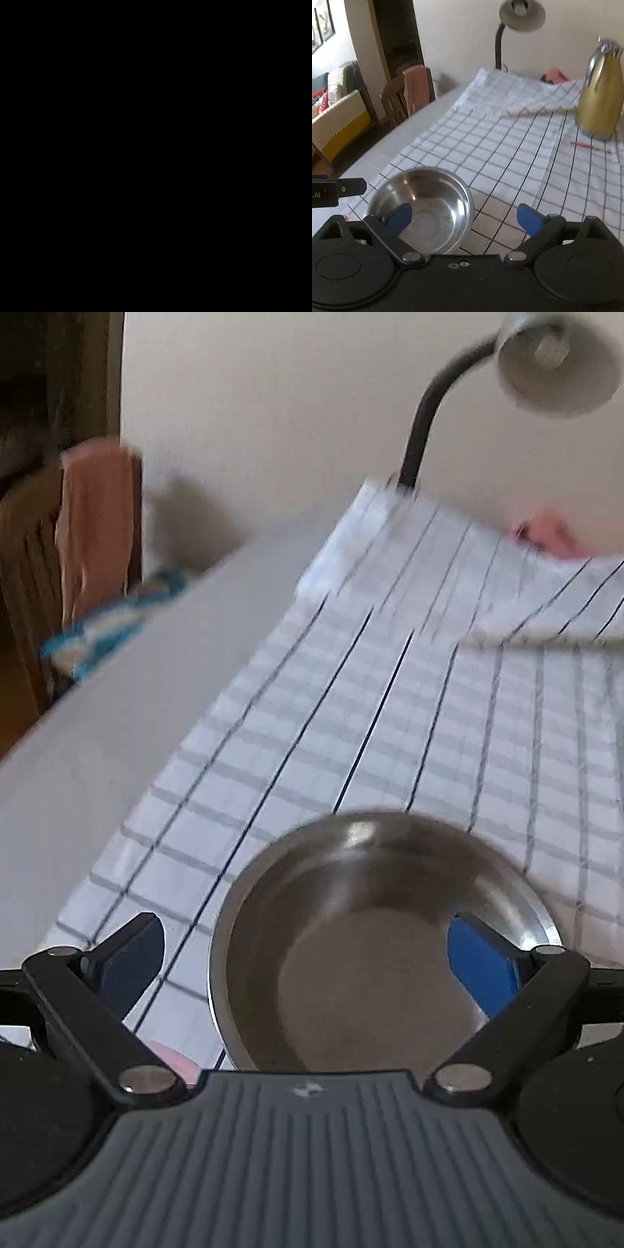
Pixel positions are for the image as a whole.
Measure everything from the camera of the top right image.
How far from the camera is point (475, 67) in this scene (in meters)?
0.982

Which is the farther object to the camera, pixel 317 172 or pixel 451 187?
pixel 317 172

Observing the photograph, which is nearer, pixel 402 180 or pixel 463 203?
pixel 463 203

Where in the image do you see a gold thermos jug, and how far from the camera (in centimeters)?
(601,95), 36.7 centimeters

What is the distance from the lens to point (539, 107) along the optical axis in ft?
1.744

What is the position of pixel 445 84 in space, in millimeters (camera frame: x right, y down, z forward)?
(-161, -506, 1192)

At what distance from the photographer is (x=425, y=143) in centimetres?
48.9

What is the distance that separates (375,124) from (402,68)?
161.9 cm

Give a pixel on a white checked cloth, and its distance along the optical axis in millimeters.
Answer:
[517, 148], 440 millimeters

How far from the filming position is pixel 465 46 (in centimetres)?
91.6

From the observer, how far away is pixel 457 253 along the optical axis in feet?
0.877

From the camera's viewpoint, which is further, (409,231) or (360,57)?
(360,57)

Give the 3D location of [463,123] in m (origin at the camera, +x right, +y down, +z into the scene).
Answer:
(-0.013, -0.100, 0.541)

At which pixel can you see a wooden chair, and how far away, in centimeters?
[402,95], 102.5 centimeters

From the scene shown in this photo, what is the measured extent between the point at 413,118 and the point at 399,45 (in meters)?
2.935

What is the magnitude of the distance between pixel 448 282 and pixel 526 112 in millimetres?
560

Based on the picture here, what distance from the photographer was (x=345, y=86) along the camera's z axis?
1508 millimetres

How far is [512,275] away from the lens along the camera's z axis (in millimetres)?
47

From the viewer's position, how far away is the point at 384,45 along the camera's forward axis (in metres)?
2.320

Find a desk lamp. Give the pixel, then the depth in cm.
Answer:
[519, 14], 42.6 cm

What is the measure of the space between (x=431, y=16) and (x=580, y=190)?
118.4 cm
